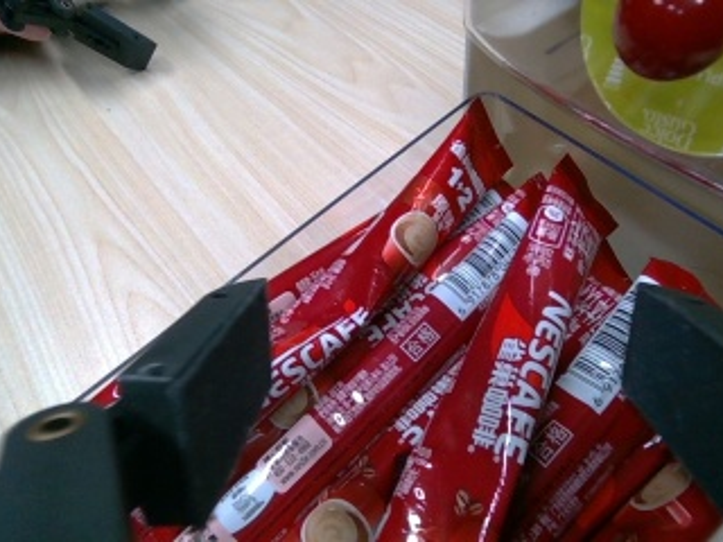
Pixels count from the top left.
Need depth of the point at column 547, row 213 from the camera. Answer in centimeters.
11.8 centimeters.
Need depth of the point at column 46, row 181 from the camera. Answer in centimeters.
27.6 centimeters.
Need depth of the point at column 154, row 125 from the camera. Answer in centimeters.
29.5 centimeters.
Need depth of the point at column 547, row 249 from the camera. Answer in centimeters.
11.3 centimeters.
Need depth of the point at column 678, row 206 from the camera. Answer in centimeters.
11.7 centimeters.
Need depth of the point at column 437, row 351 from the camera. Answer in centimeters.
12.5 centimeters.
